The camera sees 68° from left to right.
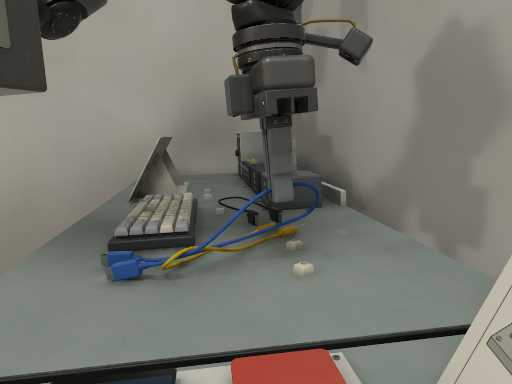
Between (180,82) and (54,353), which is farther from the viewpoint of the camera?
(180,82)

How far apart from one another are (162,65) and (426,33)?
3.403 ft

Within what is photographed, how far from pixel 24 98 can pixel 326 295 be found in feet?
4.413

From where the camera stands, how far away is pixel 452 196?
0.499 m

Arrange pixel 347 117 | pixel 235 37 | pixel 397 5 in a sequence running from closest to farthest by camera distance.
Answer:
pixel 235 37 → pixel 397 5 → pixel 347 117

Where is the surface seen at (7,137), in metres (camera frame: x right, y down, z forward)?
(-0.852, -0.187, 1.303)

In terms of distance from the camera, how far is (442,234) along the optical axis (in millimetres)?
523

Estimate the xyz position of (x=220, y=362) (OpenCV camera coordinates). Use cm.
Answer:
(-2.4, 11.5, 25.7)

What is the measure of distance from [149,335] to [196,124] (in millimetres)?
1196

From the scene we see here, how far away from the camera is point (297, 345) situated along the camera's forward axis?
0.265 metres

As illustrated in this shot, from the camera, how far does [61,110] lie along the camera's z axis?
1322 mm

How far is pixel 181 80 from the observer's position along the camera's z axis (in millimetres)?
1382

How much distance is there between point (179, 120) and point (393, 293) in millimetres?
1191

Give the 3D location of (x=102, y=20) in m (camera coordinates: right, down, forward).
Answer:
(-0.527, -0.589, 1.305)

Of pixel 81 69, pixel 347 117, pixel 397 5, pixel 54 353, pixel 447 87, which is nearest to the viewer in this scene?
pixel 54 353

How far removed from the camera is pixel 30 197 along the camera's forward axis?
1.344m

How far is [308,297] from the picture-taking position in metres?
0.336

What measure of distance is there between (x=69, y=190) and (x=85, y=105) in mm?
308

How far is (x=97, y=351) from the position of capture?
263 mm

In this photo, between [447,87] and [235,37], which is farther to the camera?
[447,87]

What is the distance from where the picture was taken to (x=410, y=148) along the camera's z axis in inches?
23.00

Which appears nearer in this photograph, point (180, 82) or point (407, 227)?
point (407, 227)

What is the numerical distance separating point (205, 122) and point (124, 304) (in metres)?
1.143
